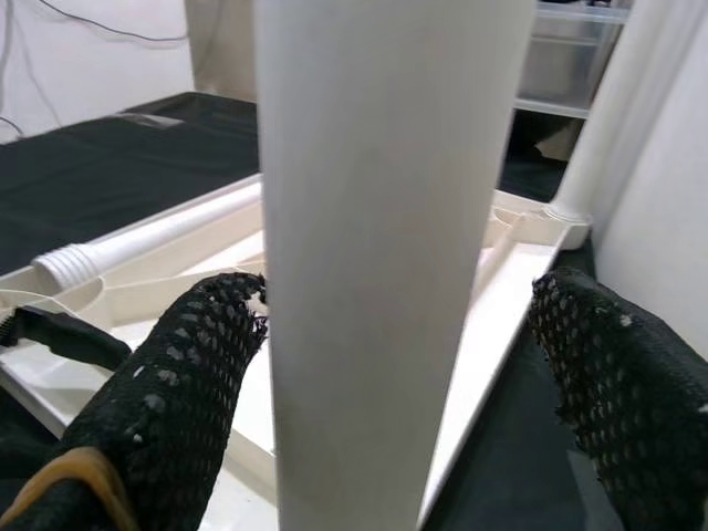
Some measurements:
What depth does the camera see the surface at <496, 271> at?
42.5 cm.

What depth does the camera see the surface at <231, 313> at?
8.2 cm.

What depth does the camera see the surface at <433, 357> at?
6.6 cm.

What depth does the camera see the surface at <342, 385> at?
6.6 cm.

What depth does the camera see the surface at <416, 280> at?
5.6 cm.

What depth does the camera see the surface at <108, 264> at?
37.2 cm.

